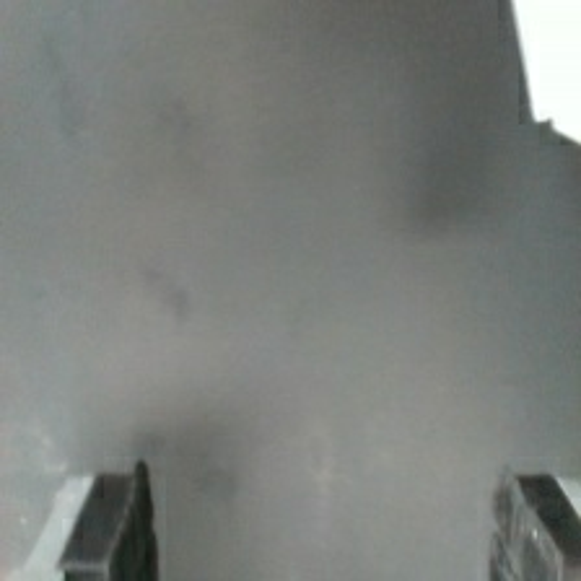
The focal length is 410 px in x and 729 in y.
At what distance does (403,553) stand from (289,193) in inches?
3.15

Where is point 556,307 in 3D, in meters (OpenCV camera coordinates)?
(0.077, 0.004, 0.120)

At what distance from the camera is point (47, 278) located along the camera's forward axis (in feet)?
0.42

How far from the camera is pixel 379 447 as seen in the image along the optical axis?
0.436 ft

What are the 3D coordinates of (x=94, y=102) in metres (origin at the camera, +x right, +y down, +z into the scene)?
(-0.057, -0.029, 0.117)

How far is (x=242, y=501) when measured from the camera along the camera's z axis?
0.460 feet

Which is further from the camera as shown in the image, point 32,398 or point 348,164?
point 32,398

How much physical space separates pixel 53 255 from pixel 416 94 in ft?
0.37

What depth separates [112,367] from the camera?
0.438 feet

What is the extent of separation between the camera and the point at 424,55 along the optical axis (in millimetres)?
109

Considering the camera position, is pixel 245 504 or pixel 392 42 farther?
pixel 245 504

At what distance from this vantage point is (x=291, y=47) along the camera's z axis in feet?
0.36

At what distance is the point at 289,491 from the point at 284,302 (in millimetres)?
39

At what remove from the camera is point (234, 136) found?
117 millimetres

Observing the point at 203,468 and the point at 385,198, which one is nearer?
the point at 385,198

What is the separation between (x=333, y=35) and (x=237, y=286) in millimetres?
50

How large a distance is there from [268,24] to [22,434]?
0.12 metres

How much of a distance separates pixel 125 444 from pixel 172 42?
0.08 metres

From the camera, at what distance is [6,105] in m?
0.12

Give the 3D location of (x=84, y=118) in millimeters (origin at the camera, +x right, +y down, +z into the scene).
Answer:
(-61, -27, 119)

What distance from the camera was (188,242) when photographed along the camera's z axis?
124 millimetres
